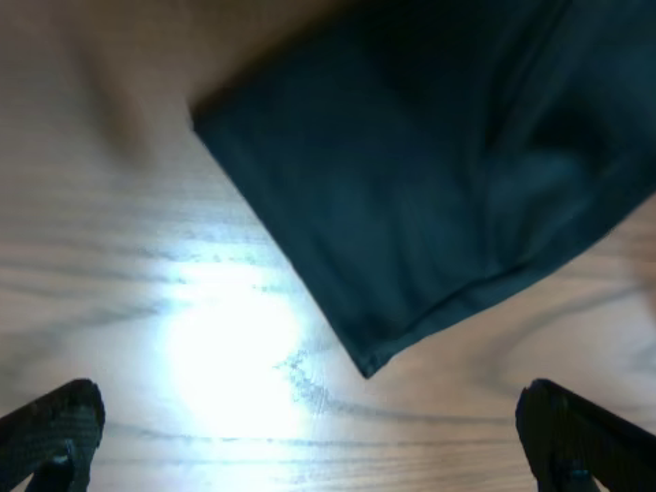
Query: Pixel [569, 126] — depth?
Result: Approximately 16.8 centimetres.
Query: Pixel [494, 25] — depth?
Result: Approximately 15.3 centimetres.
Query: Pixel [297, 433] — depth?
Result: Approximately 20.4 centimetres.
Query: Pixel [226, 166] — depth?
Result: Approximately 15.1 centimetres.
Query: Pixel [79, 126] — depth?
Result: Approximately 13.7 centimetres.
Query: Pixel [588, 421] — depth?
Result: Approximately 7.5 centimetres.
